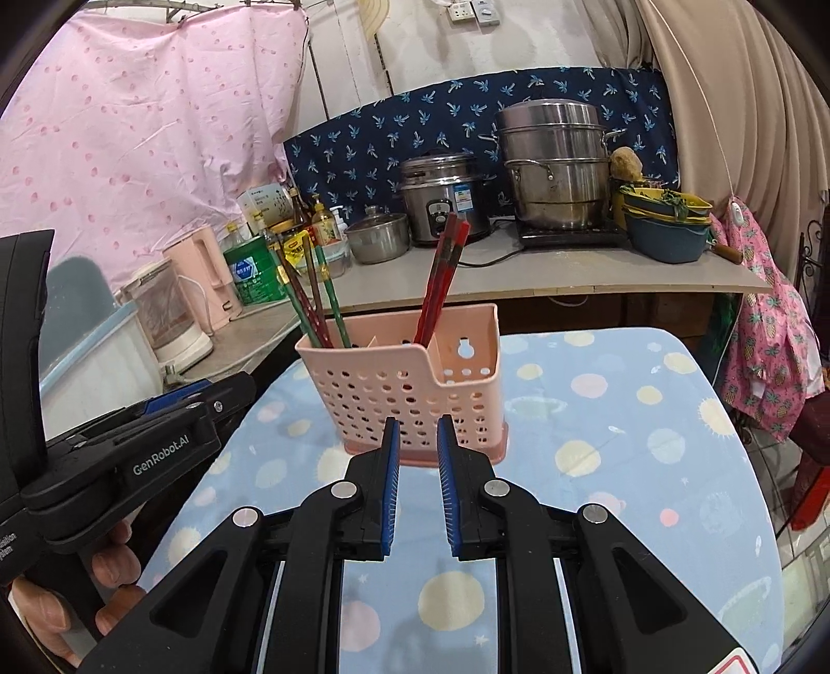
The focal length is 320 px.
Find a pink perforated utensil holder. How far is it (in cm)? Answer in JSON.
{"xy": [402, 380], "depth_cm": 26.6}
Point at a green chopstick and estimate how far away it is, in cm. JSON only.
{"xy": [327, 277], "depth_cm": 31.9}
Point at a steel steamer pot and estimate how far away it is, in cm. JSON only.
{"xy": [554, 151], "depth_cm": 56.2}
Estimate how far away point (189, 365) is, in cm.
51.6
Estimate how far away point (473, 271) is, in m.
0.669
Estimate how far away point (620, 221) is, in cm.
69.5
